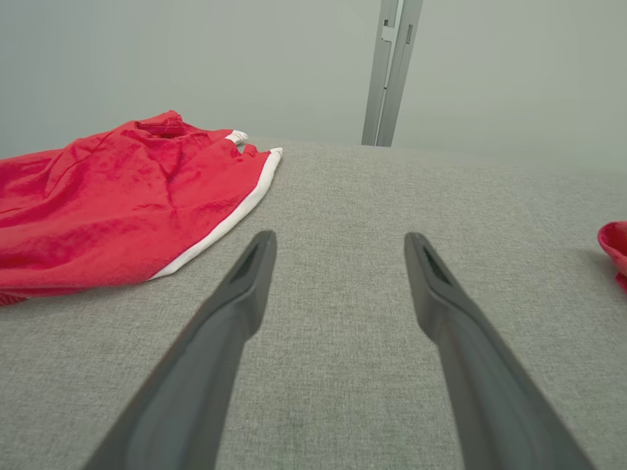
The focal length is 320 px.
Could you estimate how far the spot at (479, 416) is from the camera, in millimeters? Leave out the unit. 57
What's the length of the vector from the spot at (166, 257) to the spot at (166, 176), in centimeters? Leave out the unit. 11.1
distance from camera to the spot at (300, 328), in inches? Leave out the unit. 7.8
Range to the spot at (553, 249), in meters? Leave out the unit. 0.263
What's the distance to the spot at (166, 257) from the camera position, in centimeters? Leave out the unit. 22.3
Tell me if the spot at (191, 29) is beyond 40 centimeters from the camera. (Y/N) Y.
